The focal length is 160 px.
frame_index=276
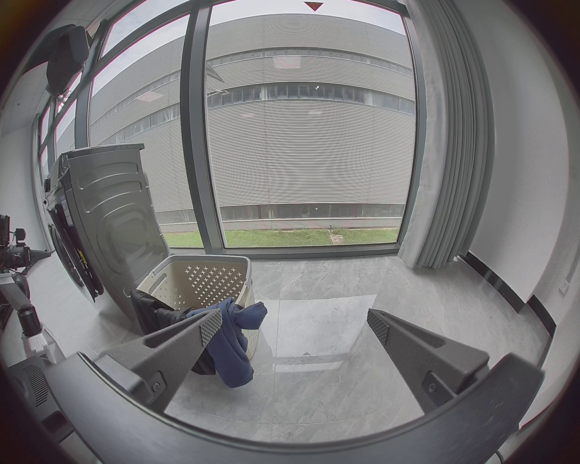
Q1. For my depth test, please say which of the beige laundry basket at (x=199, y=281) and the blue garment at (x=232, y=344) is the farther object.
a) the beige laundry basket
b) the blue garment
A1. a

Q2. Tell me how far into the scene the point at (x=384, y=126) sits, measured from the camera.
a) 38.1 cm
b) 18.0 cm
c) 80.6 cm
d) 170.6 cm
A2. c

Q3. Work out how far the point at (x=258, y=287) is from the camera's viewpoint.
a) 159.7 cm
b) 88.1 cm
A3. b

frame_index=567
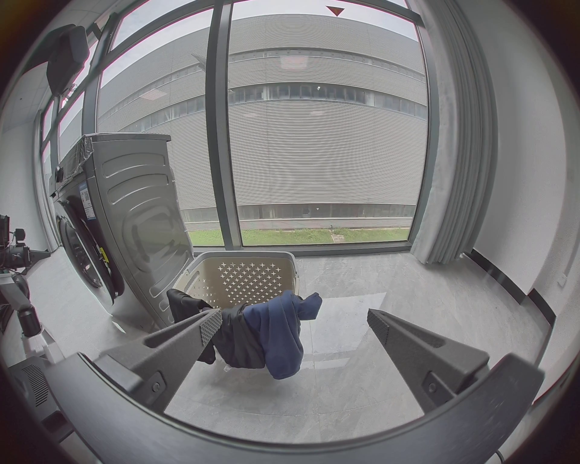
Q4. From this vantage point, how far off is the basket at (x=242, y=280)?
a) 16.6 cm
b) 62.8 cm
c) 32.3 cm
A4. b

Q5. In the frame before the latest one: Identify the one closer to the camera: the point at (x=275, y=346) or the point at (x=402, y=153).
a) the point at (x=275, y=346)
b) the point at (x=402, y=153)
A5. a

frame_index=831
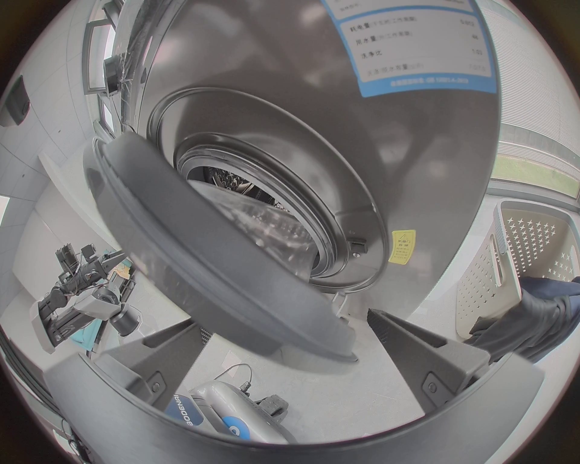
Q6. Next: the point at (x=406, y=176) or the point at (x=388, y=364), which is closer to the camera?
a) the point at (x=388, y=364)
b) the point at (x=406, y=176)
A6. b

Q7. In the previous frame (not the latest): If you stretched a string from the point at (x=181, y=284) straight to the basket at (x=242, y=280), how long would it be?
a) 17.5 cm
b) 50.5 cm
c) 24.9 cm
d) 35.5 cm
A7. c

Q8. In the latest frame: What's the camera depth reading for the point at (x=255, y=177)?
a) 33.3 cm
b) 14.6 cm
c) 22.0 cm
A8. b

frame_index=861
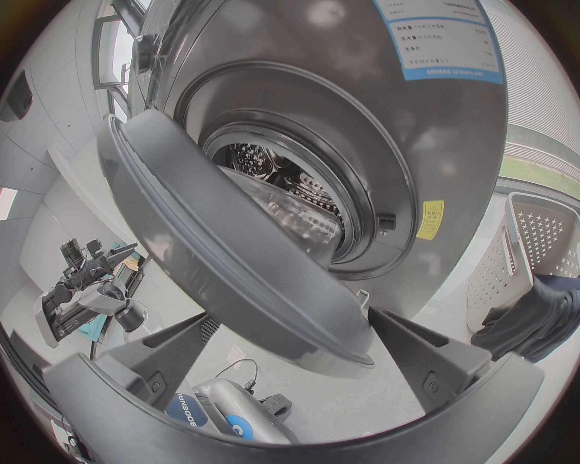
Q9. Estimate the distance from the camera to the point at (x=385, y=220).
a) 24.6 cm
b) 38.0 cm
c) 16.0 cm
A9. c

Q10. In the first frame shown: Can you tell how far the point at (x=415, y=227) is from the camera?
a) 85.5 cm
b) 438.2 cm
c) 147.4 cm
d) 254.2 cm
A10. a

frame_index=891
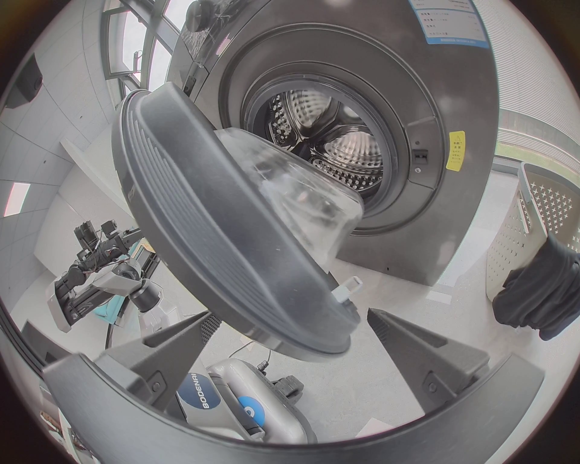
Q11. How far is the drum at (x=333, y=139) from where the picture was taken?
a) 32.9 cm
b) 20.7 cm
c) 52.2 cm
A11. c

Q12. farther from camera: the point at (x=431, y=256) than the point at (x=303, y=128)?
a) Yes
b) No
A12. b

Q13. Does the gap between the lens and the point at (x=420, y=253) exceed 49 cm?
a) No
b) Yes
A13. a

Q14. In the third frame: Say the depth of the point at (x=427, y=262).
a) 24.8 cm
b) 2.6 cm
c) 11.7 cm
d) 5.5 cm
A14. c

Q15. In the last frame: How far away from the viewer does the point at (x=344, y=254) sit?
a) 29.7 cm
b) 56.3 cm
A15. b

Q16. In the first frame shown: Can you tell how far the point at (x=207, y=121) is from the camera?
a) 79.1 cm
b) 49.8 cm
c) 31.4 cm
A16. a

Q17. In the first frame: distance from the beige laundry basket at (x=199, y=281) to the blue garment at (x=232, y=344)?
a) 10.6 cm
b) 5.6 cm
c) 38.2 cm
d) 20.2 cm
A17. c

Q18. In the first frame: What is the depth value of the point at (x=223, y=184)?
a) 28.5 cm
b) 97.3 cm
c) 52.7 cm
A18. b

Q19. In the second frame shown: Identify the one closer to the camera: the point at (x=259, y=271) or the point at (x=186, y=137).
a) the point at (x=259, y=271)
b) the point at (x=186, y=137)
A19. a

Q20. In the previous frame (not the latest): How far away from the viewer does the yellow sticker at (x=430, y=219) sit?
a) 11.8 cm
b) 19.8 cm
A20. a

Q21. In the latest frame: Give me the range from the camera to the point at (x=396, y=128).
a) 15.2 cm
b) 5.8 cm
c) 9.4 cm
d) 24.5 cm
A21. a

